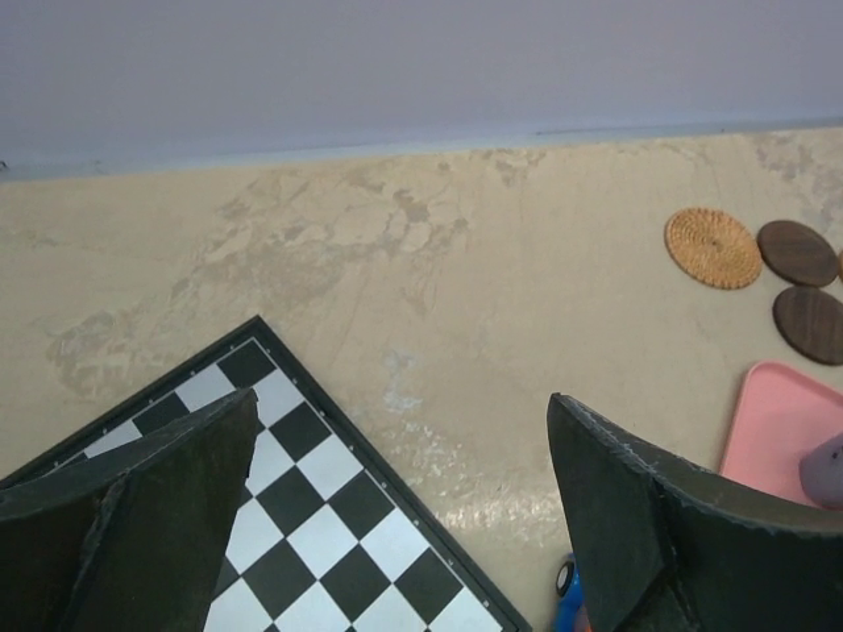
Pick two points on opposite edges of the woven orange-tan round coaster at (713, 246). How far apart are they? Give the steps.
Physical size ≈ 10.8 cm
Opposite edges: (669, 218), (756, 276)
Size in pixels = √((756 − 669)² + (276 − 218)²) = 105 px
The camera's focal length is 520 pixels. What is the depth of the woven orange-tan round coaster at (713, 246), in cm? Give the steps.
Distance from the camera = focal length × physical size ÷ size in pixels = 520 × 10.8 ÷ 105 = 53.5 cm
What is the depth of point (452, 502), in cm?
39.7
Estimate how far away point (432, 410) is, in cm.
43.2
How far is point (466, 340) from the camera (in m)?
0.467
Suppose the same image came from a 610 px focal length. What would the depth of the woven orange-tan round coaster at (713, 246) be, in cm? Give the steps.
Distance from the camera = focal length × physical size ÷ size in pixels = 610 × 10.8 ÷ 105 = 62.7 cm
